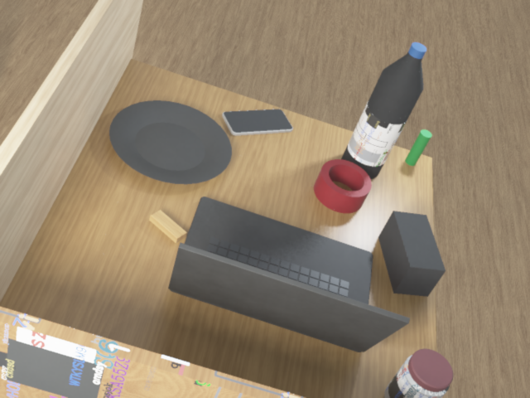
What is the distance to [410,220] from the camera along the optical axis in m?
1.431

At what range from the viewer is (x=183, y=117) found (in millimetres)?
1565

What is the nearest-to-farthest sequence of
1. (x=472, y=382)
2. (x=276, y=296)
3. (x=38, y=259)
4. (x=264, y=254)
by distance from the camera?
1. (x=276, y=296)
2. (x=38, y=259)
3. (x=264, y=254)
4. (x=472, y=382)

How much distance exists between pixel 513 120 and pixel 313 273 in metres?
2.442

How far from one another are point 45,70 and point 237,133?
148.4 centimetres

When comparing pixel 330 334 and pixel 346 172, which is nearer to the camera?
pixel 330 334

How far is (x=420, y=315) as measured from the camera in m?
1.374

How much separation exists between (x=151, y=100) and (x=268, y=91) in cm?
159.1

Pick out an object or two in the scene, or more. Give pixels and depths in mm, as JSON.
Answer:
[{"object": "bottle", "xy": [387, 112], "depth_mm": 1484}, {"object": "phone", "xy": [257, 122], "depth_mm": 1627}]

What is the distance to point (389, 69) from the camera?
1462 millimetres

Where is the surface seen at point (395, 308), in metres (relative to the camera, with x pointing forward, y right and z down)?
(1.370, 0.237, 0.198)

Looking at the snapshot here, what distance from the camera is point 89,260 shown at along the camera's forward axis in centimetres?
125.2

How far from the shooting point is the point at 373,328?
1141mm

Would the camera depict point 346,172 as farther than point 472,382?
No

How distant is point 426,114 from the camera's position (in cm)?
332.9

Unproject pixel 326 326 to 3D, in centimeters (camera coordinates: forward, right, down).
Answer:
(119.4, 9.8, 20.1)

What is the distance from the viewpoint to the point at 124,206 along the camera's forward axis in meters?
1.360

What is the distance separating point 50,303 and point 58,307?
0.014 metres
